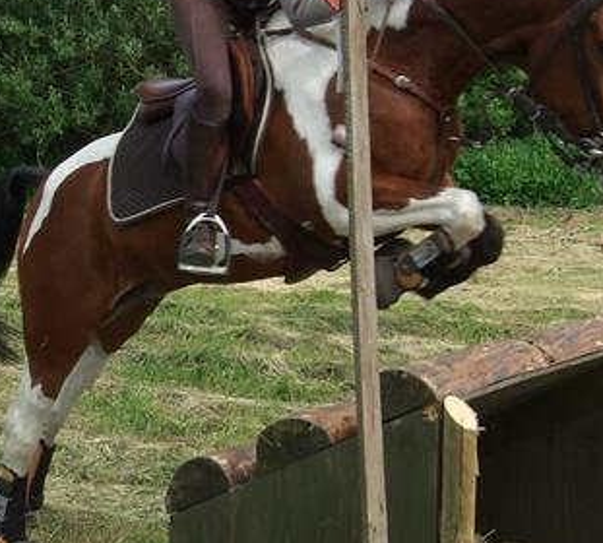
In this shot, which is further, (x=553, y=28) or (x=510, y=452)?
(x=510, y=452)

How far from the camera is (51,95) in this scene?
18854mm

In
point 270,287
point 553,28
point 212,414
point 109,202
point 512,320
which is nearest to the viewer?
point 553,28

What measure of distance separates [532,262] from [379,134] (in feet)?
28.2

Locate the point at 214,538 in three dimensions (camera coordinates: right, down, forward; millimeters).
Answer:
(-235, 717, 4095)

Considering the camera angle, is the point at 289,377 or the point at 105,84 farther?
the point at 105,84

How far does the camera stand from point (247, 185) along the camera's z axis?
14.5ft

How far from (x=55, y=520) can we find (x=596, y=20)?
8.92 ft

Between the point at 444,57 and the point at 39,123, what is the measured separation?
15.4 m

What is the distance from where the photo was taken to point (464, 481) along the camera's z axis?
354 centimetres

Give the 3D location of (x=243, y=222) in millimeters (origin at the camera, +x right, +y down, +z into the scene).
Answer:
(-171, -146, 4450)

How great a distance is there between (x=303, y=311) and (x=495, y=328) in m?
1.34

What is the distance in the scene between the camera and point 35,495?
5311 mm

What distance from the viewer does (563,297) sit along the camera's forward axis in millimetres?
10544

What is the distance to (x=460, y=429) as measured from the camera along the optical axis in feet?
11.5

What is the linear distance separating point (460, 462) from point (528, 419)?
1.40 m

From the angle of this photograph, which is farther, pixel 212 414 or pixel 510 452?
pixel 212 414

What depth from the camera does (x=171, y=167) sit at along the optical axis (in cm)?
465

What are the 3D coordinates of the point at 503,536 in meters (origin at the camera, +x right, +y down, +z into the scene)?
(0.66, 0.87, 4.98)

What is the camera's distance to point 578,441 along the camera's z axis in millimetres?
4786

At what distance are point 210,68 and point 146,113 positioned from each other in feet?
1.80

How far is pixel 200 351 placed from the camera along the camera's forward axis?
836 centimetres

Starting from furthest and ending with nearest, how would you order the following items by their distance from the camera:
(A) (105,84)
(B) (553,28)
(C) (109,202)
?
(A) (105,84)
(C) (109,202)
(B) (553,28)
